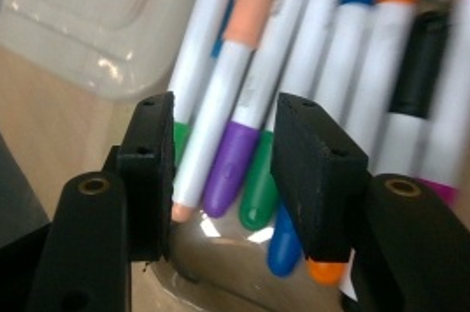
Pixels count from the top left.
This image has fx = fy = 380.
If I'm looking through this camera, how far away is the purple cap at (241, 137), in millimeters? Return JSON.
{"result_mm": 181}
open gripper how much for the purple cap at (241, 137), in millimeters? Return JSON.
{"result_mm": 16}
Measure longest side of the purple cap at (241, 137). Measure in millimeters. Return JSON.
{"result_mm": 45}
